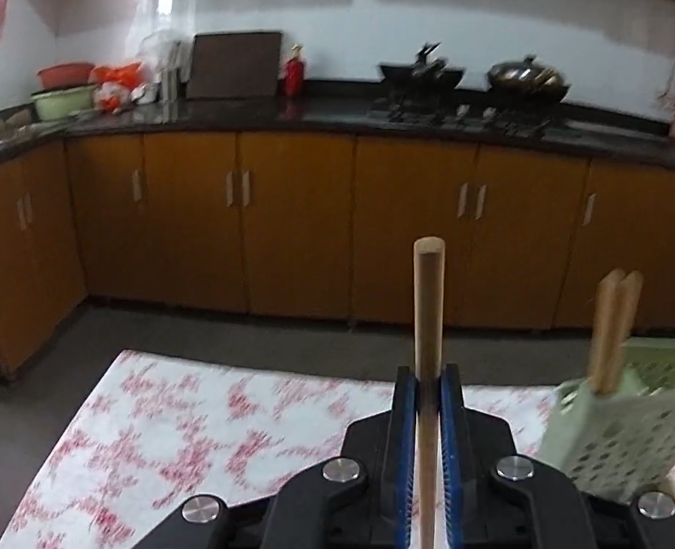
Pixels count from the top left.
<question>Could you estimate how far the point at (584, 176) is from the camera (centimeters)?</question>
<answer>The point at (584, 176) sits 125.1cm from the camera.</answer>
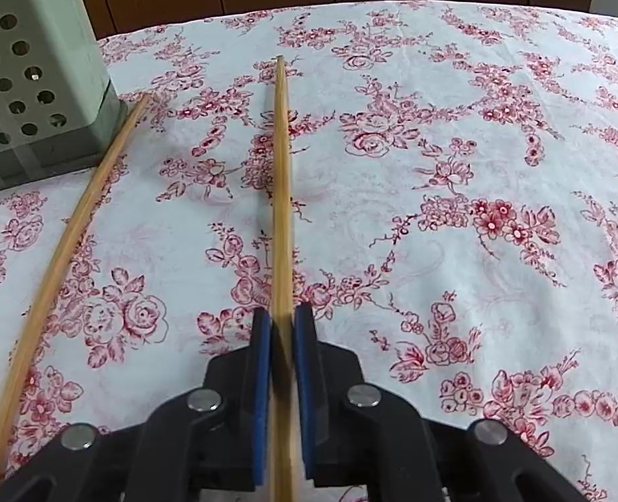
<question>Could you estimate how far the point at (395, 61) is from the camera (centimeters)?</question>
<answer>The point at (395, 61) sits 22.1cm from the camera.</answer>
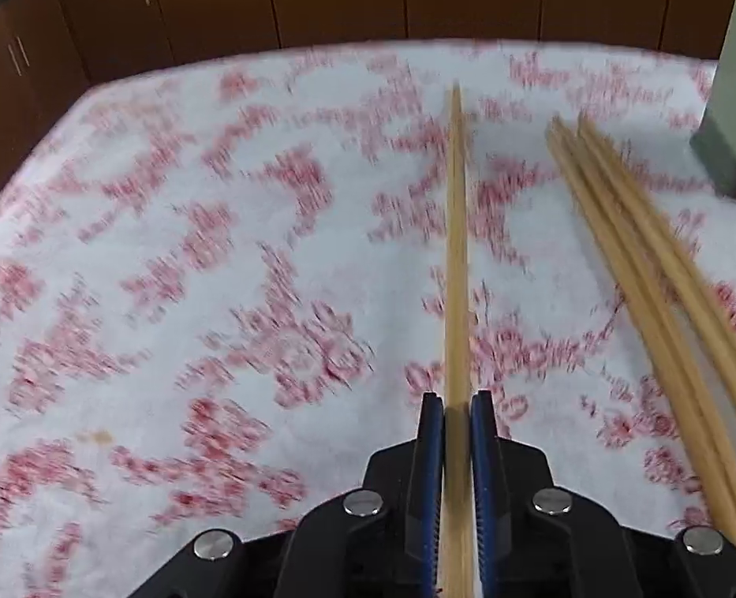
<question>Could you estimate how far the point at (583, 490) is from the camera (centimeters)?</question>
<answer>The point at (583, 490) sits 11.8cm from the camera.</answer>
